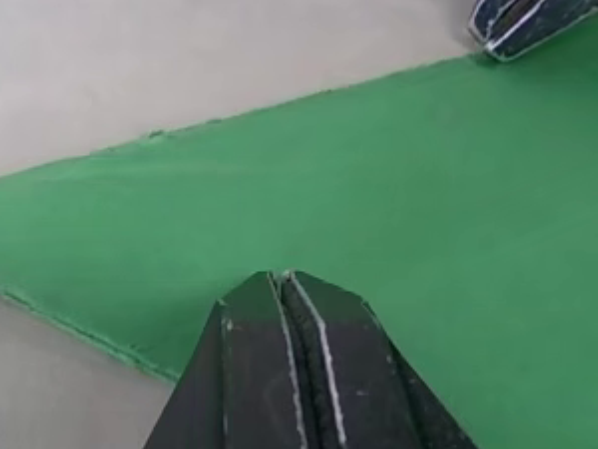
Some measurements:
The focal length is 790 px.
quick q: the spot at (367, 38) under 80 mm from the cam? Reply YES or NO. NO
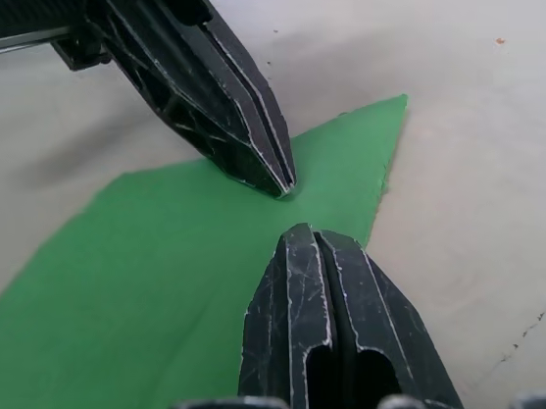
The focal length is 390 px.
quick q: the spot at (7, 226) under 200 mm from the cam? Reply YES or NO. YES
